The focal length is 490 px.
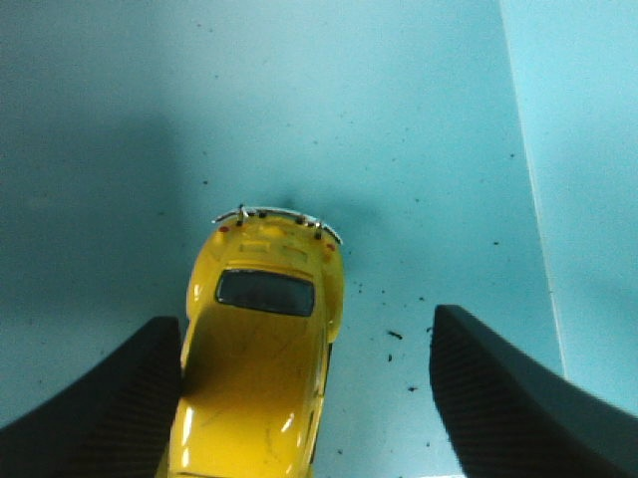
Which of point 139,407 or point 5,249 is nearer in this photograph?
point 139,407

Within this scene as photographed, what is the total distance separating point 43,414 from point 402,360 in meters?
0.120

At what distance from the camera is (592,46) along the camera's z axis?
135 mm

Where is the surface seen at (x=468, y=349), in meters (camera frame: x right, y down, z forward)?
(0.029, 0.026, 0.096)

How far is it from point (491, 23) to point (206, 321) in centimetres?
13.9

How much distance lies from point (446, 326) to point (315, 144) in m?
0.085

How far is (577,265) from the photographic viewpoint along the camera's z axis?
0.158 m

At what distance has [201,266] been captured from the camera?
14.6 centimetres

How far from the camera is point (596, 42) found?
13.3 centimetres

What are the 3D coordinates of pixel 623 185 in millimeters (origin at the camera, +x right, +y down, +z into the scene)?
(82, -8, 132)

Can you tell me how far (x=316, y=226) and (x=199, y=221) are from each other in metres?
0.040

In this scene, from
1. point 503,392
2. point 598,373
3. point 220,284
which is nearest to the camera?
point 503,392

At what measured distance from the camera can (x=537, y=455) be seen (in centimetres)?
7.2

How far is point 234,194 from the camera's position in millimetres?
168

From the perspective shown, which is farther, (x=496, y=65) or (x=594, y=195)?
(x=496, y=65)

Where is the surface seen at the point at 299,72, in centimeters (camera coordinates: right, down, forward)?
(-0.7, -5.0, 17.0)

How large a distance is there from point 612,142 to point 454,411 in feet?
0.282

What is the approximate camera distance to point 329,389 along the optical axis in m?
0.168

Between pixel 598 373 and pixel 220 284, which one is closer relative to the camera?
pixel 220 284

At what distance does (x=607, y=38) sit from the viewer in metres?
0.129

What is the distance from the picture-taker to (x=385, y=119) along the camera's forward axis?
0.172 metres

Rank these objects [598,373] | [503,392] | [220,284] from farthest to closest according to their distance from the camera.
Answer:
[598,373]
[220,284]
[503,392]

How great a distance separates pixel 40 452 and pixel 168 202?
0.108m
